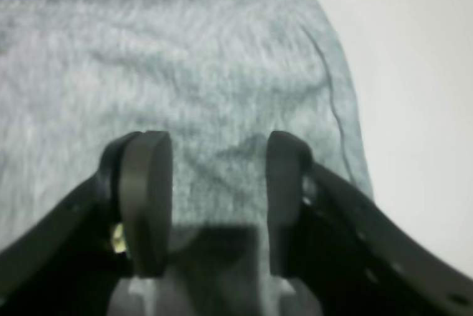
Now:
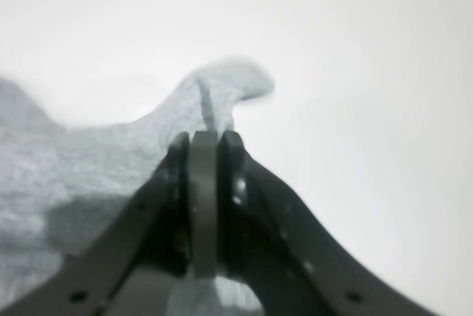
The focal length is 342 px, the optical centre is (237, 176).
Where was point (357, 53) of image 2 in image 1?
out of view
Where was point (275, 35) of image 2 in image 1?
out of view
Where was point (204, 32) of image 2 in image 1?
out of view
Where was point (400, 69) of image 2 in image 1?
out of view
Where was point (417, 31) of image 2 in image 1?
out of view
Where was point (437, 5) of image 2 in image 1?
out of view
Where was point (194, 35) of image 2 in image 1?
out of view
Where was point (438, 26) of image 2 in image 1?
out of view
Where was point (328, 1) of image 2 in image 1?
out of view
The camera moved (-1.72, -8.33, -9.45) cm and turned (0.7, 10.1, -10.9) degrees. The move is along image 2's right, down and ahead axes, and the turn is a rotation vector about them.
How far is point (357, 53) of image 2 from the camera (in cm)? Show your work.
Match in image 1: out of view, so can't triangulate
Depth ~ 21.7 cm
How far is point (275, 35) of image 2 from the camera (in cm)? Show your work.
Match in image 1: out of view, so can't triangulate
Depth ~ 20.9 cm
